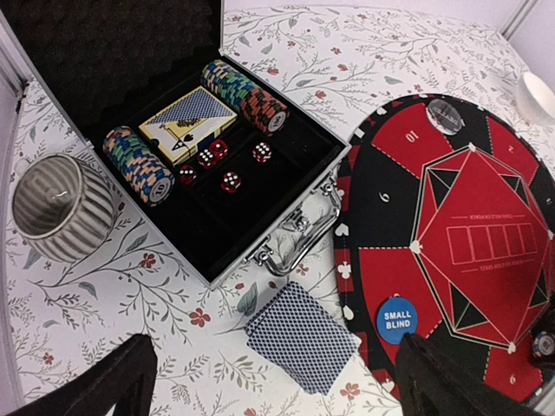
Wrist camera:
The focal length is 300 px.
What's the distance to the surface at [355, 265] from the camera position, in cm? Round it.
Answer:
28
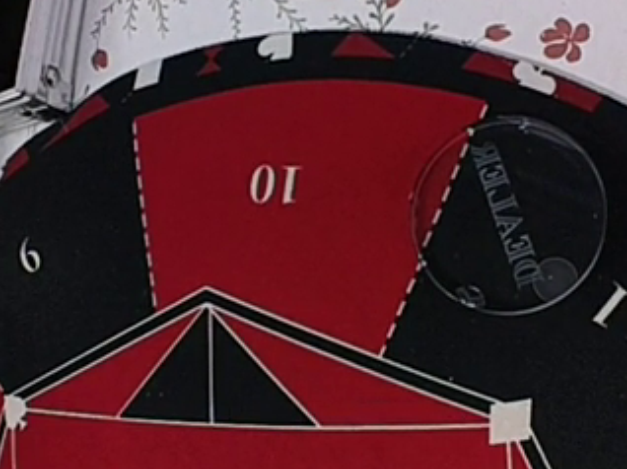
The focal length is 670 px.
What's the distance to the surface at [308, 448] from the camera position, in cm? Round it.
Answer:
21
